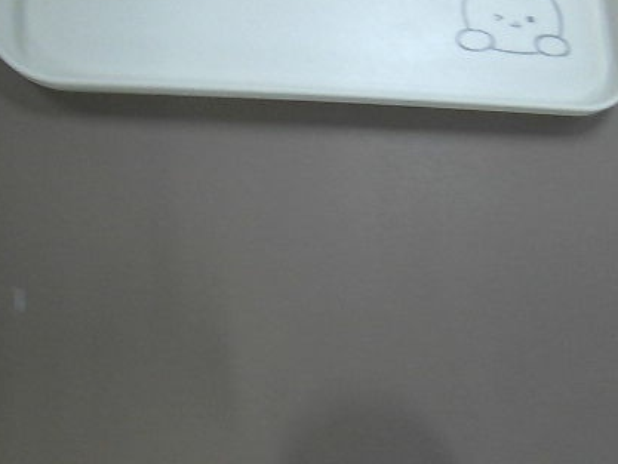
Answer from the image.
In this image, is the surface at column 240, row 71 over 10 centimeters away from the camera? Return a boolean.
true
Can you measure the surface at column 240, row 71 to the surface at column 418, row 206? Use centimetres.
Around 10.2 centimeters.
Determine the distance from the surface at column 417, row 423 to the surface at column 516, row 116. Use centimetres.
Just about 15.8 centimeters.
